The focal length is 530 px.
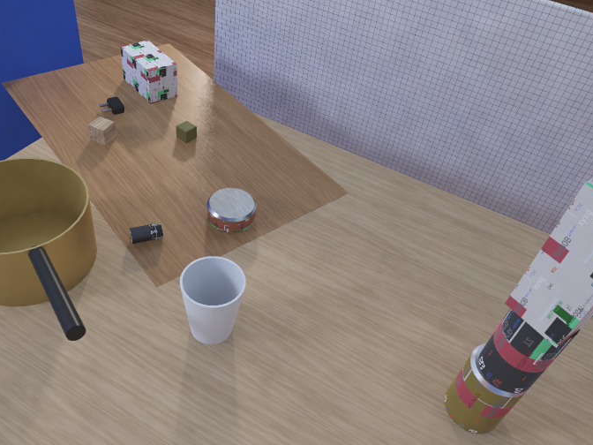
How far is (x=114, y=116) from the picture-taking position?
43.52 inches

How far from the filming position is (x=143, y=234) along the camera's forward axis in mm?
855

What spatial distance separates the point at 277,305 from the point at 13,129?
2.798ft

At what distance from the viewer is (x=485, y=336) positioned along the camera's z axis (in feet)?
2.72

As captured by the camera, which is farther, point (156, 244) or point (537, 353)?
point (156, 244)

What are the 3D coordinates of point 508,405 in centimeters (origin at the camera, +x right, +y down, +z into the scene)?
(25.6, 22.2, 65.5)

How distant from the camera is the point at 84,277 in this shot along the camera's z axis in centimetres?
80.4

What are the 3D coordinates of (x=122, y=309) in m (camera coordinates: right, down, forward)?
(-0.255, 0.127, 0.775)

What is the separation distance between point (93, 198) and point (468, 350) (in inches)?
26.22

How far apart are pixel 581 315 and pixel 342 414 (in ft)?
1.09

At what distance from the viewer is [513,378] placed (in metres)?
0.61

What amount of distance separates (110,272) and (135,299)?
0.07 meters

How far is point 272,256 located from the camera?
887 mm

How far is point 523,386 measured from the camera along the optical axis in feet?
2.04

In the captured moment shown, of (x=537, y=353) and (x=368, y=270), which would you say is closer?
(x=537, y=353)

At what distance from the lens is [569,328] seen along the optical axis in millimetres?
518
